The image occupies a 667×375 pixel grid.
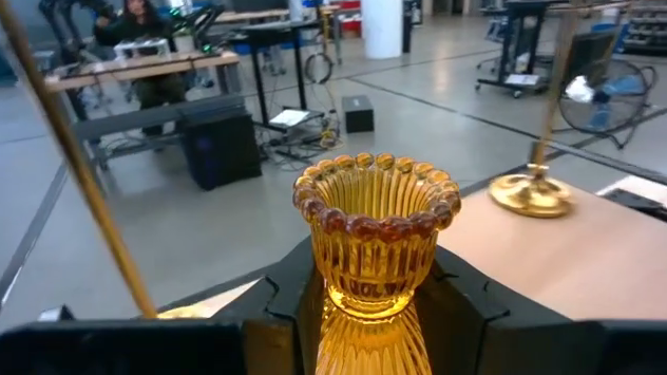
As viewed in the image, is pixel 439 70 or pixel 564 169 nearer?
pixel 564 169

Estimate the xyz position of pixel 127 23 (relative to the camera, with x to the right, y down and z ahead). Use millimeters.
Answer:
(-1580, -1252, 2606)

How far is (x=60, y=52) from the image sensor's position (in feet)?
8.109

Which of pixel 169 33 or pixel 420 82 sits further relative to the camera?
pixel 420 82

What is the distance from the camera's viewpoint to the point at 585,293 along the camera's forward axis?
0.682ft

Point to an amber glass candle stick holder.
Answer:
(376,235)

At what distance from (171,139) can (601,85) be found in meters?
3.352

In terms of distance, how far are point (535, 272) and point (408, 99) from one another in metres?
3.873

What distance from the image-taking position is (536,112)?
10.477 feet

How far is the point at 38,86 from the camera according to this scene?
0.116 meters

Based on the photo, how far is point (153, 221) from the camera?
2144 mm

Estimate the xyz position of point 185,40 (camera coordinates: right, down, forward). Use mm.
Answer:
(-1194, -1181, 2746)

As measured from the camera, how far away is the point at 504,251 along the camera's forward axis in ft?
0.807

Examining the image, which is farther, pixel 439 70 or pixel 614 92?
pixel 439 70

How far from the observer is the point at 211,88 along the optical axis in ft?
10.364

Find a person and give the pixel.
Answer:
(137,18)

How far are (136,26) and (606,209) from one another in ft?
10.408

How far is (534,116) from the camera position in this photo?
10.242 feet

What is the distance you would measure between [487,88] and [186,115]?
3.346 meters
